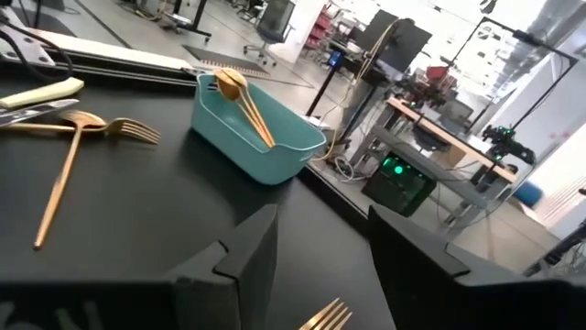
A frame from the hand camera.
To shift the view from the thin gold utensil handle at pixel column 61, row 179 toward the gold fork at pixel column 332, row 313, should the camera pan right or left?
right
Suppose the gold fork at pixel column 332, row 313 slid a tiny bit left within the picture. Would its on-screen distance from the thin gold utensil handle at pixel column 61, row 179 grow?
no
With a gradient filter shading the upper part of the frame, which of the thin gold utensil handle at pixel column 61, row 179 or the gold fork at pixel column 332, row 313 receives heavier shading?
the thin gold utensil handle
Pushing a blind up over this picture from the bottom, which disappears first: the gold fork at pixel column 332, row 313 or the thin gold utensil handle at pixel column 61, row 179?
the gold fork
